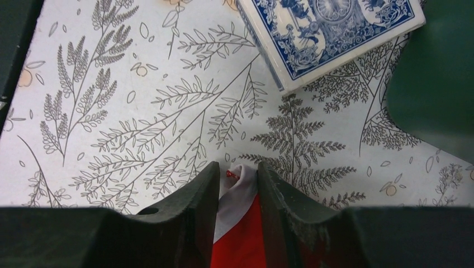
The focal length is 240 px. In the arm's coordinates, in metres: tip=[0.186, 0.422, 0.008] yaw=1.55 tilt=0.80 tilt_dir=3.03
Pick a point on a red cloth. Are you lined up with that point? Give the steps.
Red cloth: pixel (237, 249)
Where the gripper would land if lowered straight down: (237, 165)
Error right in the picture ≈ -0.001 m
Error up in the picture ≈ -0.053 m
Picture right, in the arm's axes = (cos(yaw), sin(yaw)) = (cos(1.55), sin(1.55)) = (0.021, 1.000)
Picture up, in the arm's axes = (-sin(yaw), cos(yaw)) = (-1.000, 0.021)
Move = error right · picture right + error up · picture up = -0.001 · (0.021, 1.000) + (-0.053) · (-1.000, 0.021) = (0.053, -0.002) m
Goal = tip + move = (0.186, 0.422) + (0.053, -0.002) = (0.239, 0.420) m
Distance to move = √(0.053² + (-0.002)²) = 0.053 m
Lined up (within 0.02 m)? 0.053 ≥ 0.02, so no
